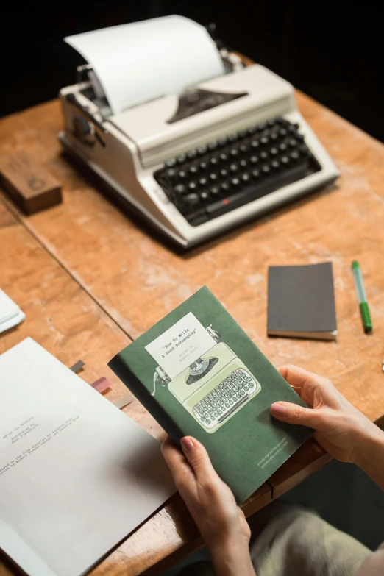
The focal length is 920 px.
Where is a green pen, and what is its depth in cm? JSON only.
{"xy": [362, 297], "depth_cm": 121.4}
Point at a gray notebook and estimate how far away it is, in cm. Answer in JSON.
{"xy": [301, 301], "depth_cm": 121.1}
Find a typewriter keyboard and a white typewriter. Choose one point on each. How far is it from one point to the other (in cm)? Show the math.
Typewriter keyboard: at (235, 169), depth ≈ 133.4 cm
White typewriter: at (196, 144), depth ≈ 134.6 cm
Difference in the image plane ≈ 6.9 cm
Depth difference = 134.6 - 133.4 = 1.2 cm
Straight-line distance = √(difference in the image plane² + depth difference²) = √(6.9² + 1.2²) = 7.0 cm
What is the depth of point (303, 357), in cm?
115.3
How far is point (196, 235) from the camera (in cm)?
127.6
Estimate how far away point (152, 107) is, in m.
1.356
